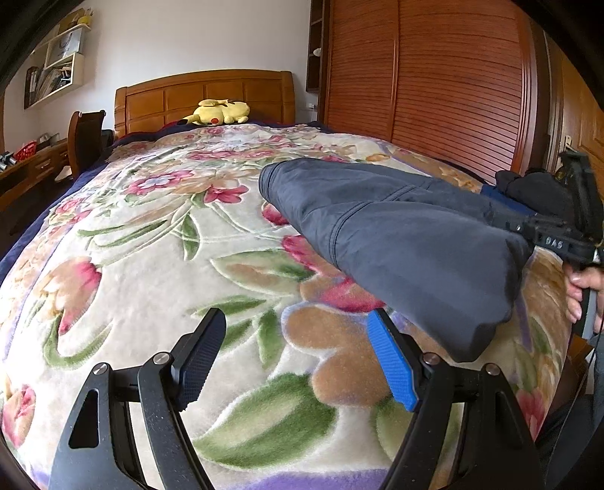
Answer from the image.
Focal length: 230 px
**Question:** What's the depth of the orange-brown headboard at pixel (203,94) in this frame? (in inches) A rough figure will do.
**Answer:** 51

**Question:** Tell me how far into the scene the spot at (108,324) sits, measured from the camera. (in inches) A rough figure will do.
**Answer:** 7

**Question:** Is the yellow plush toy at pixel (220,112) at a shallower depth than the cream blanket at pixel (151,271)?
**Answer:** No.

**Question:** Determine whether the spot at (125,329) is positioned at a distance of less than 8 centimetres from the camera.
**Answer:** No.

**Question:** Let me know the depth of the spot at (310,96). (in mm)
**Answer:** 1705

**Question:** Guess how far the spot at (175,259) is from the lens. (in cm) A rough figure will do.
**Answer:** 26

